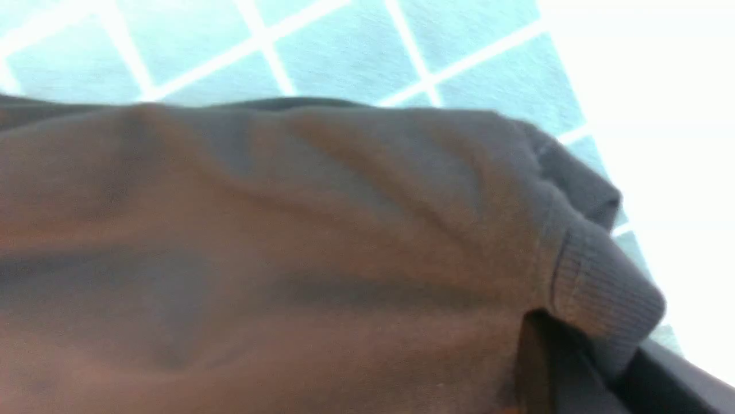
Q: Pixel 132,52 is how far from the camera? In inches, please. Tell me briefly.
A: Looks like 7.4 in.
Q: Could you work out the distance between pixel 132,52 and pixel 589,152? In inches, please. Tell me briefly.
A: Roughly 6.6 in in a straight line.
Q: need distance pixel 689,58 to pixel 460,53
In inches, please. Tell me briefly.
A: approx 3.0 in
